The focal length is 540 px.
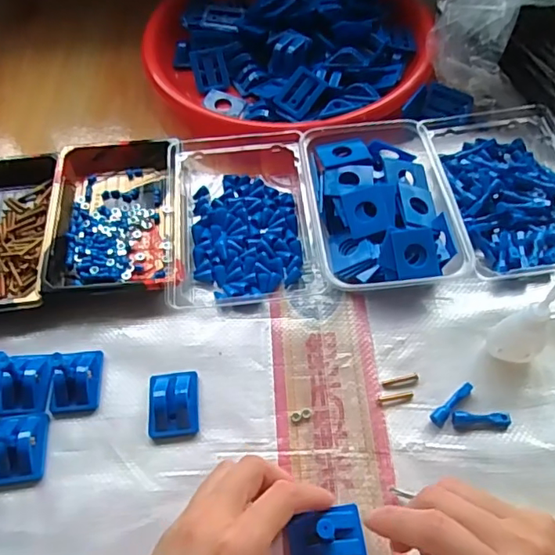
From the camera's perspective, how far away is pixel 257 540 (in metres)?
0.279

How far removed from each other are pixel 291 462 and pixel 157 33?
458 mm

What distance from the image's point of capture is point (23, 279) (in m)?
0.443

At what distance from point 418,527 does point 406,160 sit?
30.6 cm

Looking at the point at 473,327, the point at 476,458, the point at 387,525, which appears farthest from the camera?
the point at 473,327

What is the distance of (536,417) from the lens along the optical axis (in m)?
0.373

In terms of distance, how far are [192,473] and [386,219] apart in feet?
0.765

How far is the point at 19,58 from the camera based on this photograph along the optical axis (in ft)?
2.045

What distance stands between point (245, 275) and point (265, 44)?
0.271 m

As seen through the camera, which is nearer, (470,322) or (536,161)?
(470,322)

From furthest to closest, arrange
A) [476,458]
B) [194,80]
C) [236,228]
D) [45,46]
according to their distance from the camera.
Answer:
[45,46] > [194,80] > [236,228] > [476,458]

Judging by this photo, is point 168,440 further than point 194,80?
No

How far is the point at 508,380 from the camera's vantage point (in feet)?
1.273

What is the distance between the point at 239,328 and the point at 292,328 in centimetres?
4.1

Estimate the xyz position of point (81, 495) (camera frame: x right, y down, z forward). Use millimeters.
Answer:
(-127, 141, 356)

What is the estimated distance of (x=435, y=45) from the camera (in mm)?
536

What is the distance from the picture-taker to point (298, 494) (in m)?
0.307

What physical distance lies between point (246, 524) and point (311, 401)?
0.118 m

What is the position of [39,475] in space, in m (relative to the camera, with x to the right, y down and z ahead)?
(-0.157, 0.130, 0.364)

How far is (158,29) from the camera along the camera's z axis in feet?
1.888

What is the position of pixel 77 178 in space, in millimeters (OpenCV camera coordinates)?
(-186, -92, 504)

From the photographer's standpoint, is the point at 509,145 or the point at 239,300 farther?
the point at 509,145

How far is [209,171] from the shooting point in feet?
1.664
